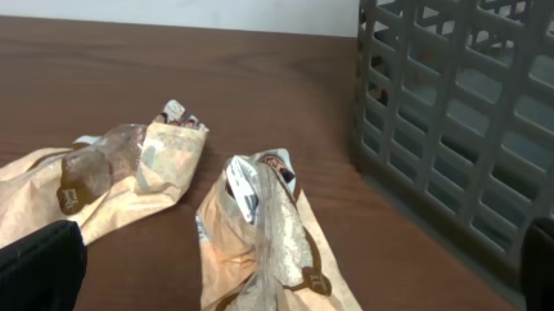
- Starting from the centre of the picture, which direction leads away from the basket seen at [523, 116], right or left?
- Left
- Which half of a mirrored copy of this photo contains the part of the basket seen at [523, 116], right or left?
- Left
